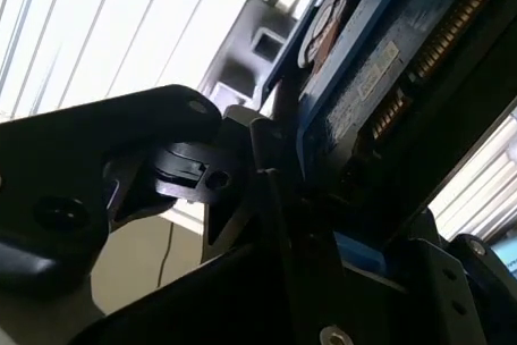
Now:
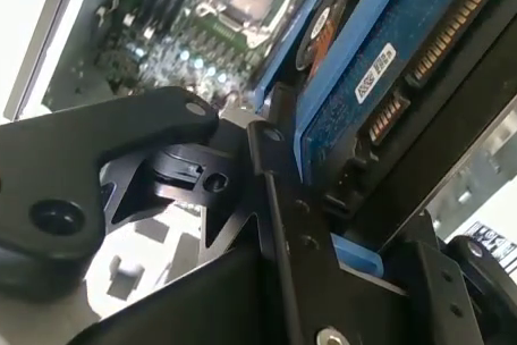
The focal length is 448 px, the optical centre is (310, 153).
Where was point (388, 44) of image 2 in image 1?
moved
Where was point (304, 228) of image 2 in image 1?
on the gripper
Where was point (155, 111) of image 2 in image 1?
on the gripper
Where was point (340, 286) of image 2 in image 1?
on the gripper
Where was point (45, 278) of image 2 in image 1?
on the gripper
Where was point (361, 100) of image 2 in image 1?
moved
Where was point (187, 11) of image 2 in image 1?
out of view
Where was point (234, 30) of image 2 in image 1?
out of view
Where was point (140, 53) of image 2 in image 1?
out of view
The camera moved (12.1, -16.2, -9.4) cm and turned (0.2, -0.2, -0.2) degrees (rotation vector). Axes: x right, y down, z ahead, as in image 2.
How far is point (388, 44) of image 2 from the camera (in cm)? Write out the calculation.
Match in image 1: it moved, so can't triangulate
Depth ≈ 10.6 cm
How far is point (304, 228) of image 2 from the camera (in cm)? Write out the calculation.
Match in image 1: it moves with the camera, so can't triangulate
Depth ≈ 8.4 cm
